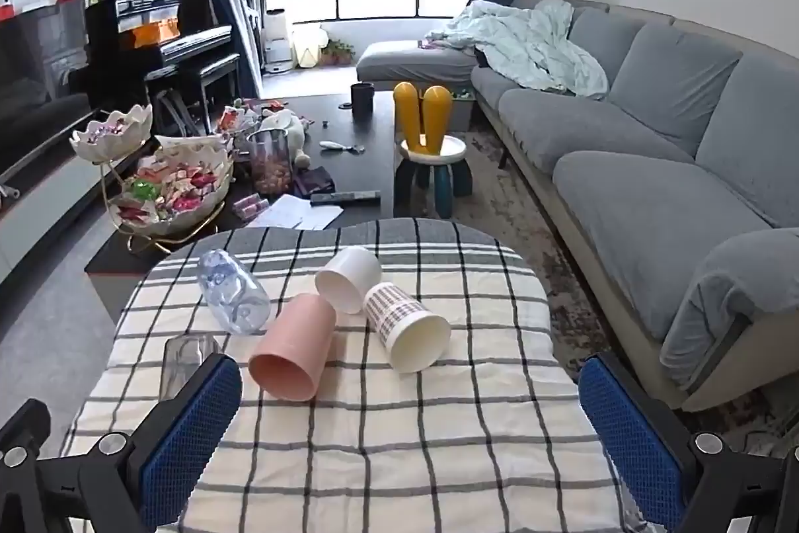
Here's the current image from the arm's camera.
From where the camera stands, is the checked cloth or the paper cup located at [416, 335] closer? -> checked cloth
what length is the paper cup located at [416, 335]
Report lengths in mm. Number only. -> 102
Depth reading at the white cup located at [346, 279], in mm? Number only. -> 456
In the real world, how wide is the paper cup located at [416, 335], in mm? Number only. -> 59
Estimate how far from the lens the pink cup located at [303, 329] is. Report lengths in mm. Number only. -> 391
